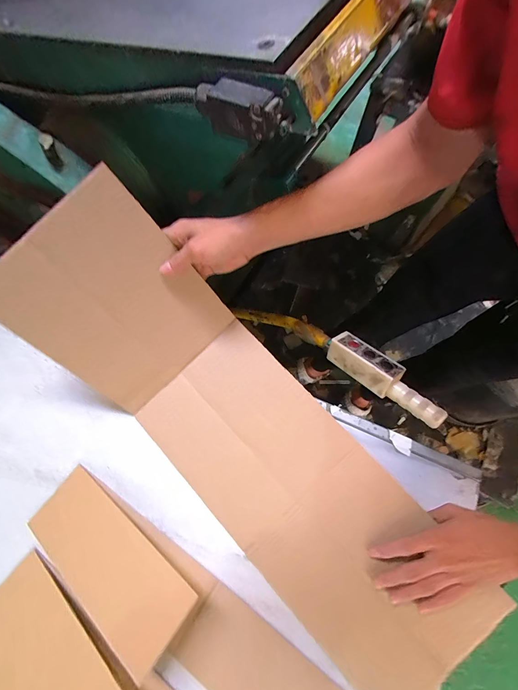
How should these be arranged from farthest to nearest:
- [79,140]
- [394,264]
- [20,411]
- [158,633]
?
1. [394,264]
2. [79,140]
3. [20,411]
4. [158,633]

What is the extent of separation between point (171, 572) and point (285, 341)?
3.116 ft

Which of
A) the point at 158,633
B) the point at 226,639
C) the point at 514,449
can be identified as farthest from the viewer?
the point at 514,449

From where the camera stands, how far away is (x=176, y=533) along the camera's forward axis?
15.60 inches

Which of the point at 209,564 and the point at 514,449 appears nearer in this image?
the point at 209,564

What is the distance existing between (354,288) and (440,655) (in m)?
1.26

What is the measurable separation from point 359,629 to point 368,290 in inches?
50.72

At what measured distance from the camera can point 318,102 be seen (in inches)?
12.31

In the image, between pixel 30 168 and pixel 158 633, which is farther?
pixel 30 168

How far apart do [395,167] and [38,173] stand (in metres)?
0.53

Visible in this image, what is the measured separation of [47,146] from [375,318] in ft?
2.18

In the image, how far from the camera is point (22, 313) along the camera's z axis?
1.164 ft

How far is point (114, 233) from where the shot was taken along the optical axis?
0.38 meters

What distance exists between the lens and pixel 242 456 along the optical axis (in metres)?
0.44

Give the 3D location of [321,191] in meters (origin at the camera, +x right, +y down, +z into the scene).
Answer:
(0.074, -0.179, 0.374)

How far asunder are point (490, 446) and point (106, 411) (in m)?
1.31

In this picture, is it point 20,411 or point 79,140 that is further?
point 79,140

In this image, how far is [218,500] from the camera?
0.41m

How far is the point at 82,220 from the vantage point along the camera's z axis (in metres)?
0.35

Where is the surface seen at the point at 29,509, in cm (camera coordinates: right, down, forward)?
(-34.1, 24.7, 40.3)

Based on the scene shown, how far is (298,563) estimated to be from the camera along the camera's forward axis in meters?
0.39

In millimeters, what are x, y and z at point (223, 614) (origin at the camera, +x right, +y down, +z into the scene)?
(-48, 369, 365)

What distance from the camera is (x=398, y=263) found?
1.40 metres
